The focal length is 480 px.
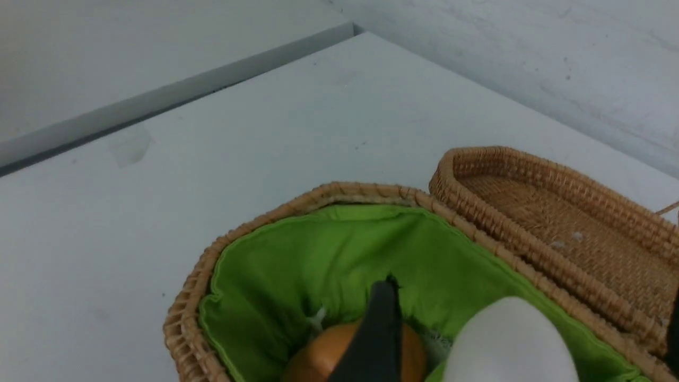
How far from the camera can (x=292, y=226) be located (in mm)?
281

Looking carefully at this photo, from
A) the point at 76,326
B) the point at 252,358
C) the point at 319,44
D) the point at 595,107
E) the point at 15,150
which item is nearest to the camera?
the point at 252,358

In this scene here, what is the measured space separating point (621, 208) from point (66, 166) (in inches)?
22.86

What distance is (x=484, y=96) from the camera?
0.612 meters

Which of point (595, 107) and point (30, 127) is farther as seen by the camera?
point (30, 127)

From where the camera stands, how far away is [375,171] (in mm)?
515

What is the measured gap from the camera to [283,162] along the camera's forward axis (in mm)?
541

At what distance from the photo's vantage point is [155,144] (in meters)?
0.586

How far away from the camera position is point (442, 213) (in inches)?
10.79

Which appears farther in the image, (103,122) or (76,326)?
(103,122)

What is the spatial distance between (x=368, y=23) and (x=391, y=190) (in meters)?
0.571

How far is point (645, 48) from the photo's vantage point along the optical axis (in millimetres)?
437

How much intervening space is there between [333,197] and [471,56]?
416mm

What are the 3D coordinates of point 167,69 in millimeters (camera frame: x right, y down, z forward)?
(-280, -201, 745)

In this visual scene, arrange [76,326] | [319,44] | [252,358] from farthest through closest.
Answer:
[319,44] > [76,326] > [252,358]

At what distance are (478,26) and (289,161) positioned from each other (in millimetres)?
284

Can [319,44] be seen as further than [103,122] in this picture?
Yes

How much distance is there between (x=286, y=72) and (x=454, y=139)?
28.5 centimetres

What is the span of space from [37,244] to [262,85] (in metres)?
0.343

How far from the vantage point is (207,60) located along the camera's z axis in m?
0.755

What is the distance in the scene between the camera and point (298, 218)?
0.281 m

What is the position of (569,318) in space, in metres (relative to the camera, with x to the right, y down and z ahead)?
(0.106, 0.057, 0.234)

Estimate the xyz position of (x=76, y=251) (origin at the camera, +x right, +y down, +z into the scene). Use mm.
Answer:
(-259, 49, 459)
